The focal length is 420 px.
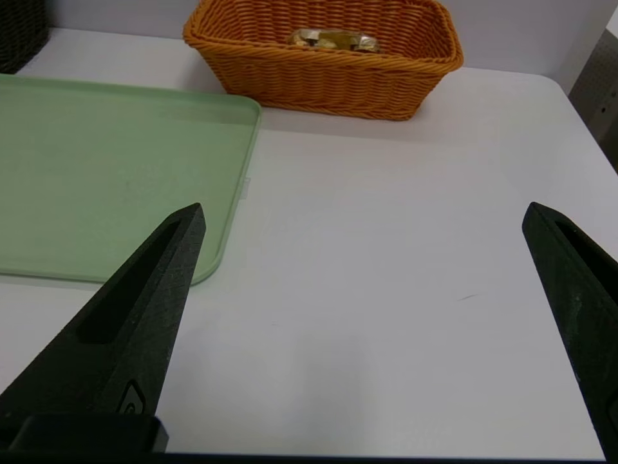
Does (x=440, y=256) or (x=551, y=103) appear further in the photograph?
(x=551, y=103)

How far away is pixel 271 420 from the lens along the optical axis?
25.8cm

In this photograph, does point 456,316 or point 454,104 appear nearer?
point 456,316

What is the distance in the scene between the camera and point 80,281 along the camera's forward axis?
0.321 meters

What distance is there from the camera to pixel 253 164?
42.4cm

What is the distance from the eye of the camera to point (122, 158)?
0.419 metres

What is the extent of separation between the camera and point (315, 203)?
39.0 cm

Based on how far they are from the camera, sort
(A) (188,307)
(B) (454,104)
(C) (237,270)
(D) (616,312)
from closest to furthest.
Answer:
(D) (616,312)
(A) (188,307)
(C) (237,270)
(B) (454,104)

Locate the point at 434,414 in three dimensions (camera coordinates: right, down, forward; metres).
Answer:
(0.081, 0.117, 0.264)

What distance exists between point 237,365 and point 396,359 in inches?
4.30

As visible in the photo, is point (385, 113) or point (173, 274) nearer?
point (173, 274)

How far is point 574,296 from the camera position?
0.089m

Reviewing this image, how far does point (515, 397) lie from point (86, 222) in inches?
14.16

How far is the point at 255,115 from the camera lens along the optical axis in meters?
0.478

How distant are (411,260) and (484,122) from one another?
25.4cm

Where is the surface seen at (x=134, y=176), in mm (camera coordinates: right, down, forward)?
(-164, -52, 401)

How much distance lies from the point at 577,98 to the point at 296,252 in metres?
0.926

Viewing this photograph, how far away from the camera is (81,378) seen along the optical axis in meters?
0.067

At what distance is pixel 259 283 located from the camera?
0.327 m

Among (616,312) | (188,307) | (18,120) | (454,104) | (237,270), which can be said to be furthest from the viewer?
(454,104)

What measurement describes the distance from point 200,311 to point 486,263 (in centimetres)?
23.7

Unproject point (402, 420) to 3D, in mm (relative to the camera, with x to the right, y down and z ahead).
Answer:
(59, 119, 260)

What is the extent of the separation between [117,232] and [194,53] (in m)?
0.332
